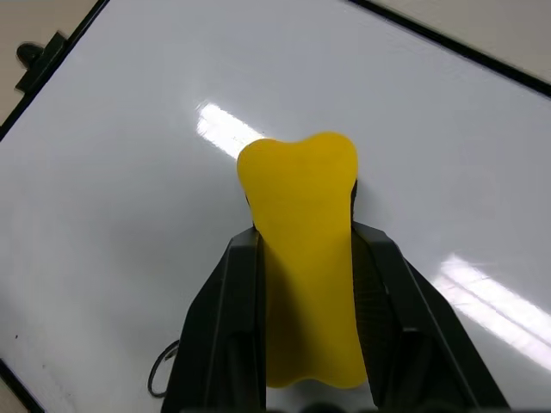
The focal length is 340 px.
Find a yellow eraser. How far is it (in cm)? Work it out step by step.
Location: (301, 189)
Opposite edges: (296, 142), (306, 379)
Apparent size = √((306 − 296)² + (379 − 142)²) = 237 px
Physical size ≈ 6.5 cm
Distance from the camera = focal length × physical size / apparent size = 340 × 6.5 / 237 = 9.3 cm
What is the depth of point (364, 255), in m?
0.08
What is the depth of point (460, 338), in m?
0.06
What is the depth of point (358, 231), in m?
0.09
